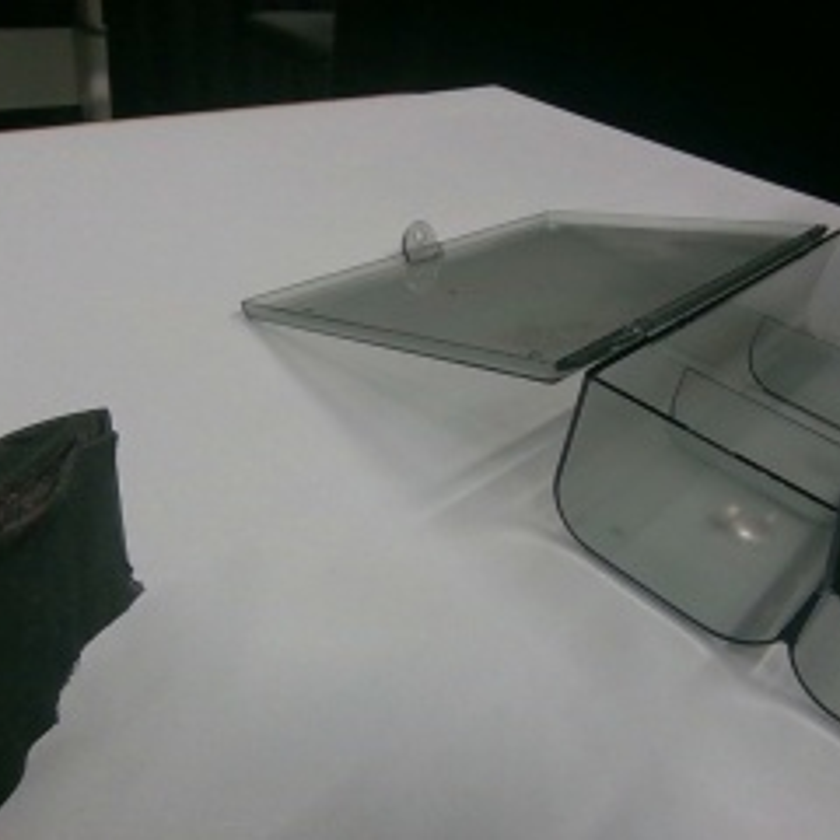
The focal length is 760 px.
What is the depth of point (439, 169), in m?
0.419
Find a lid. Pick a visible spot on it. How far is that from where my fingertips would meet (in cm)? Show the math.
Where the fingertips would meet: pixel (471, 471), depth: about 11.4 cm
Lid: pixel (512, 281), depth: about 29.2 cm
Ahead = object depth - fingertip depth = 29.2 - 11.4 = 17.8 cm
Right of the fingertips: about 3.1 cm
Down from the fingertips: about -6.1 cm
Distance = sqrt(ahead^2 + right^2 + down^2) = sqrt(17.8^2 + 3.1^2 + (-6.1)^2) = 19.1 cm
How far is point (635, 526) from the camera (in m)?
0.172
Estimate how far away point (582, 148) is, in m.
0.497
